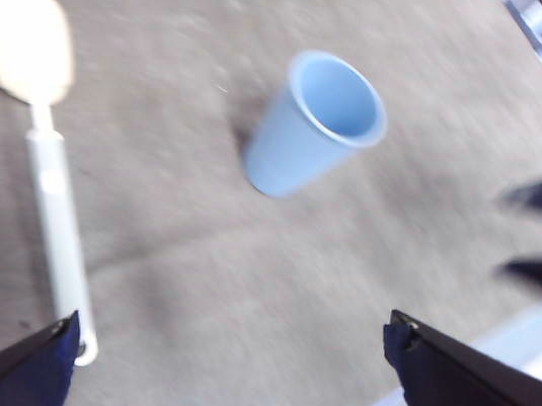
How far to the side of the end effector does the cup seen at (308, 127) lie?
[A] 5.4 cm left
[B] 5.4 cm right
B
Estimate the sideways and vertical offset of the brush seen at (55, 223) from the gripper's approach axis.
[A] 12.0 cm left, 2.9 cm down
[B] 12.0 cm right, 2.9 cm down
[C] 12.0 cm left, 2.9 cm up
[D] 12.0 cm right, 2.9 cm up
A
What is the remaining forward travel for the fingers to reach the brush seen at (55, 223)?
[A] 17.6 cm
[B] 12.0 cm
A
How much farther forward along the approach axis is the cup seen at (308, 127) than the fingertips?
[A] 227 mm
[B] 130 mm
A
